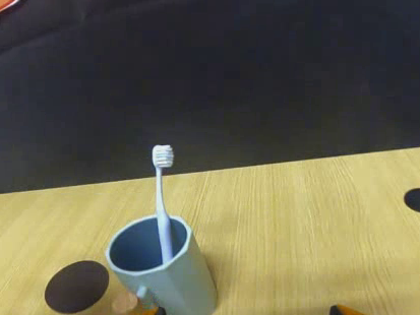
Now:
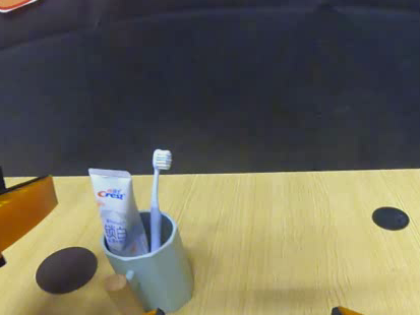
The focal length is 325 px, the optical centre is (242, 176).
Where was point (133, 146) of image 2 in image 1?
[137, 146]
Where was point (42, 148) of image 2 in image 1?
[42, 159]
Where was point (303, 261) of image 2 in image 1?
[337, 256]
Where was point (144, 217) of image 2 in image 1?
[153, 225]
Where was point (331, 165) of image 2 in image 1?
[351, 149]
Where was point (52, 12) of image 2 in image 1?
[35, 12]
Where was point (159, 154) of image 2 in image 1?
[159, 151]
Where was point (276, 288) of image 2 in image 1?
[311, 289]
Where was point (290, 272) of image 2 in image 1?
[324, 270]
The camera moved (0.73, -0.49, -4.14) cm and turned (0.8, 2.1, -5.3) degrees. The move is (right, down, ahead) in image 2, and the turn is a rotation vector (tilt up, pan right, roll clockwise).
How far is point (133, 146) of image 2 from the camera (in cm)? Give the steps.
Match in image 1: (137, 146)
Lens distortion: too large to triangulate
Depth by eye ~ 56.2 cm
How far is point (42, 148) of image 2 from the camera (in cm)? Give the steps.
Match in image 1: (42, 159)
Lens distortion: too large to triangulate
Depth by eye ~ 58.9 cm
